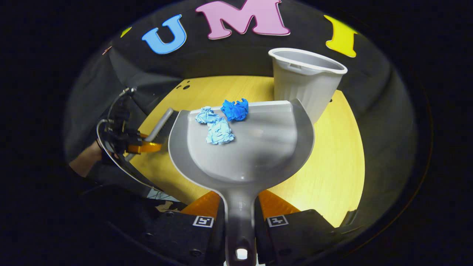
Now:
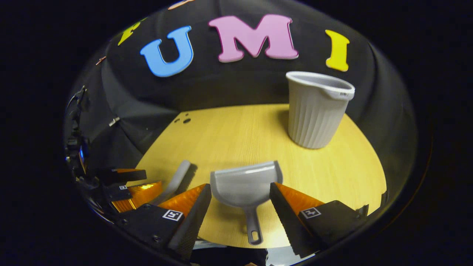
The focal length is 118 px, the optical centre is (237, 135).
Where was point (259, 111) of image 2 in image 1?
[251, 82]
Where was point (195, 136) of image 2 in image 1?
[189, 101]
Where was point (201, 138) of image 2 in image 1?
[192, 103]
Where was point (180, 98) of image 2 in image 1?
[180, 69]
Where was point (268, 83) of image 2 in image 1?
[258, 56]
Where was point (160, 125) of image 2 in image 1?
[165, 92]
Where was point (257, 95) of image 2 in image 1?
[248, 67]
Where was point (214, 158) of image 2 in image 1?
hidden
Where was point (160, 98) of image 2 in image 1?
[164, 69]
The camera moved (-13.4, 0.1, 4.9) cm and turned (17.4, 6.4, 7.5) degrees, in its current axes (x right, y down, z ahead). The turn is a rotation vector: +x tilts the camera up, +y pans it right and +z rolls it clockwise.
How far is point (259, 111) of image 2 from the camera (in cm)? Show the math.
In image 1: (251, 82)
Lens distortion: too large to triangulate
Estimated depth ≈ 55.0 cm
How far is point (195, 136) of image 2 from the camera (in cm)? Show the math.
In image 1: (189, 101)
Lens distortion: too large to triangulate
Estimated depth ≈ 47.3 cm
